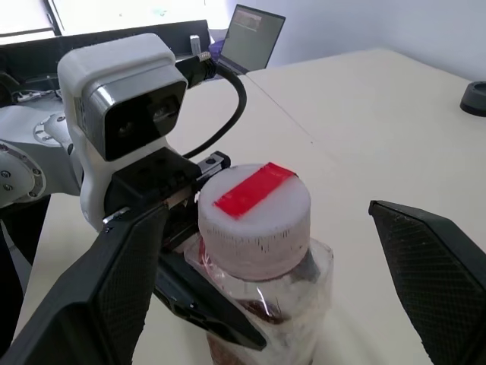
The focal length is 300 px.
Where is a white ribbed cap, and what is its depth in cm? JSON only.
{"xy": [257, 246], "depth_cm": 9.6}
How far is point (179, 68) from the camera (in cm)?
14.1
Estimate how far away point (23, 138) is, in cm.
19.4
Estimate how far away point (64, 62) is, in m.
0.11
